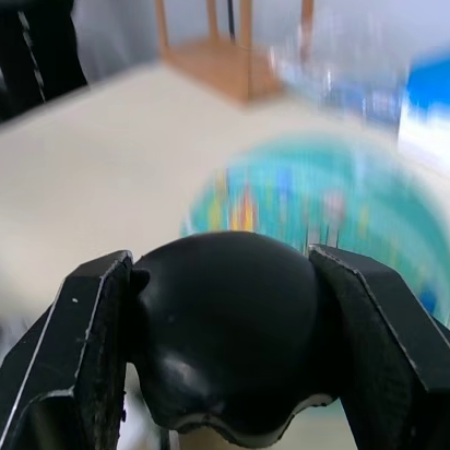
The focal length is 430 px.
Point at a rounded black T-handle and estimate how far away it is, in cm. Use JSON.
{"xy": [235, 339], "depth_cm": 7.2}
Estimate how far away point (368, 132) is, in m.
0.579
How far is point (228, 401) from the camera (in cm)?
6.8
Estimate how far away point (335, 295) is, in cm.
8.2
